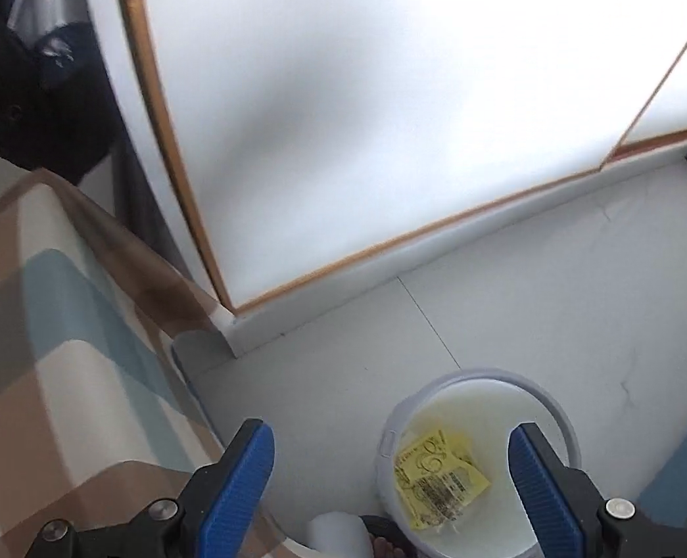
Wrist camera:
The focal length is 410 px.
Tell me the distance between the camera and point x=404, y=116. Depth: 14.3 in.
What's the depth of the pale round waste bin at x=554, y=406 in this frame? Estimated at 14.0 in.
Let me know whether the yellow printed wrapper at x=440, y=482 is farther from the camera than 8 in. True or false? true
What's the depth of the frosted sliding door at x=390, y=77 in this frame? Maybe 12.4 in.
